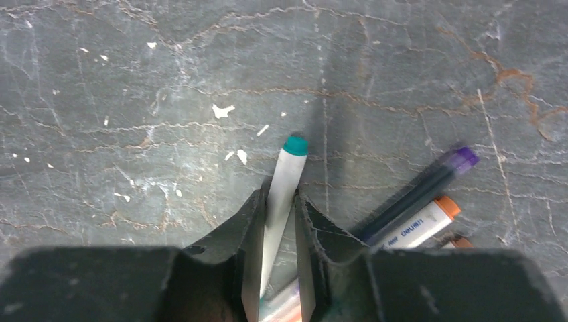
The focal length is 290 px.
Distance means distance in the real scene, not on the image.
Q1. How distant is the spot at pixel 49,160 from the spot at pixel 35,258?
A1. roughly 6.4 inches

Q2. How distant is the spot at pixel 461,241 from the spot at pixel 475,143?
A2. roughly 2.0 inches

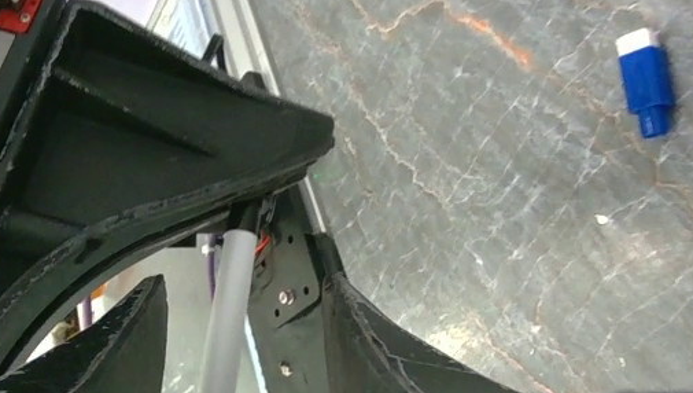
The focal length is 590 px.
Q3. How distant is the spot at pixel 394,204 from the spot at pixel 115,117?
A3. roughly 9.1 inches

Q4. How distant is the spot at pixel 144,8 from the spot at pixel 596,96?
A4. roughly 20.9 inches

